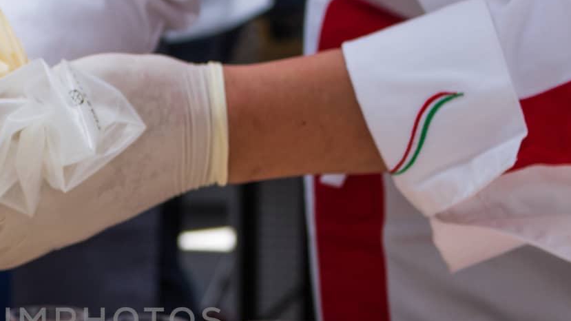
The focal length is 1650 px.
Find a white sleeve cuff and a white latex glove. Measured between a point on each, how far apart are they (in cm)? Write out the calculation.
White sleeve cuff: at (439, 103), depth ≈ 83.2 cm
White latex glove: at (78, 209), depth ≈ 89.1 cm
Difference in the image plane ≈ 18.8 cm
Depth difference = 89.1 - 83.2 = 5.9 cm
Distance = sqrt(difference in the image plane^2 + depth difference^2) = sqrt(18.8^2 + 5.9^2) = 19.7 cm
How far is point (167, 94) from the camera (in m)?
0.870
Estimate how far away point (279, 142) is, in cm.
87.6
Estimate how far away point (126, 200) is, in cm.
89.7
